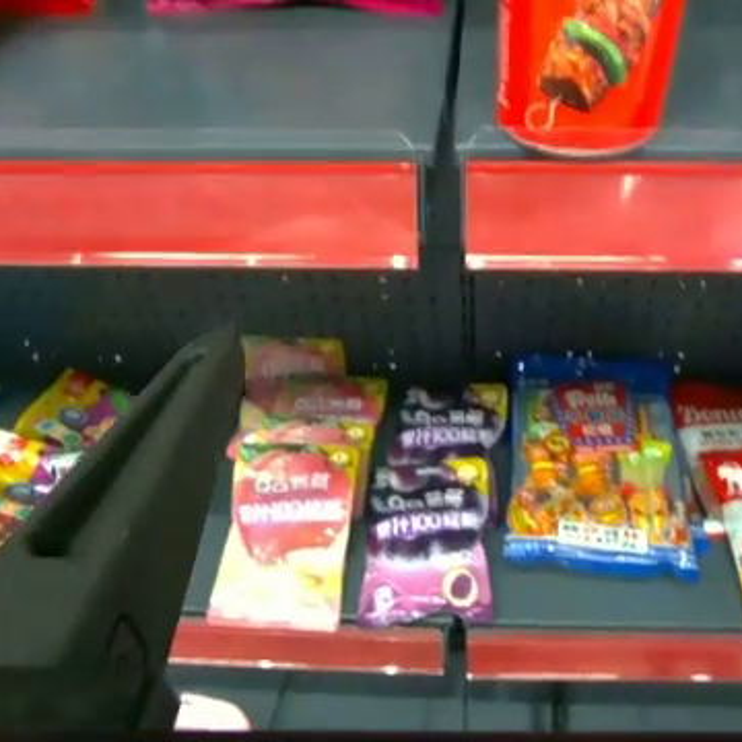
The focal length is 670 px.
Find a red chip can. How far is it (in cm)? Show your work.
Position in the image: (586, 60)
Edges: (499, 78), (668, 78)
Span in the image = 668 - 499 = 169 px
Physical span ~ 6.1 cm
Depth = focal length * physical span / span in the image = 670 * 6.1 / 169 = 24.2 cm
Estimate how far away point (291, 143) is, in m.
0.250
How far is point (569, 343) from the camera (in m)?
0.709
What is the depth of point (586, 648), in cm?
54.2
